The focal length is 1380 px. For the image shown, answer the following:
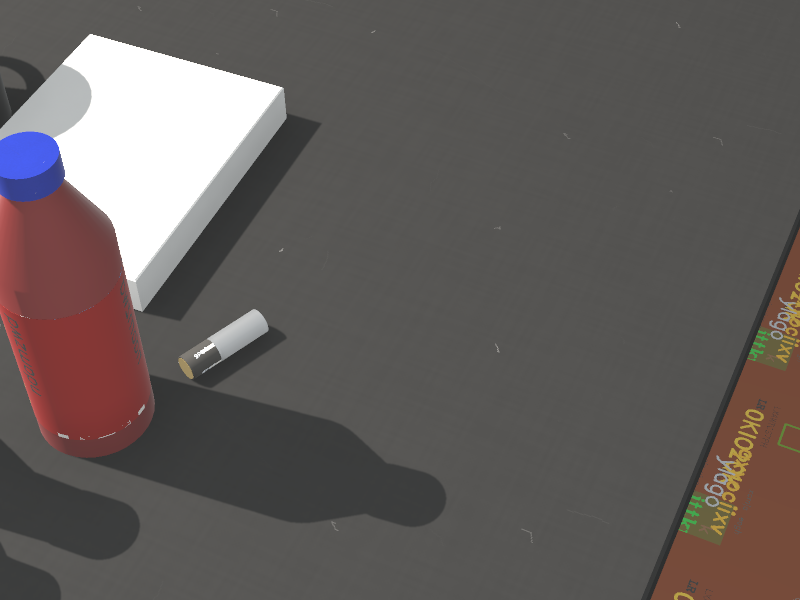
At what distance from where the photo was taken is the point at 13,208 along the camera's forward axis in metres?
0.590

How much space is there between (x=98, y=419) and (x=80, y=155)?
20.0 cm

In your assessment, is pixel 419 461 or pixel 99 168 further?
pixel 99 168

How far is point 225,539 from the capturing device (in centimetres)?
66.3

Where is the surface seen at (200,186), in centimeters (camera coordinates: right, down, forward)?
(-11.4, -6.5, 79.0)

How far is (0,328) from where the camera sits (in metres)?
0.754

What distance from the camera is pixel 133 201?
782 millimetres

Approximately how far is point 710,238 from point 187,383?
1.013 ft

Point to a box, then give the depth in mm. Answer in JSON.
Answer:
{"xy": [151, 145], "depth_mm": 814}

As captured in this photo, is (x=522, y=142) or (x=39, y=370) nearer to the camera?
(x=39, y=370)

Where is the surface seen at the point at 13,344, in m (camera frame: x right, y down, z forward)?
(-0.181, 0.021, 0.646)

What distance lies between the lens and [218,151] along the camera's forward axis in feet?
2.657

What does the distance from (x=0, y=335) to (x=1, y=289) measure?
0.148 m

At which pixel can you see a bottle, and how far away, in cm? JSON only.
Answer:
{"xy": [68, 306], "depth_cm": 61.4}

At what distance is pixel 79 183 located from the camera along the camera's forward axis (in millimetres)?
793

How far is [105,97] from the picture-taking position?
844 mm

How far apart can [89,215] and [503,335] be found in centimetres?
24.3

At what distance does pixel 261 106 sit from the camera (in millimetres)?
837

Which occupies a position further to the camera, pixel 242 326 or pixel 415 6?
pixel 415 6
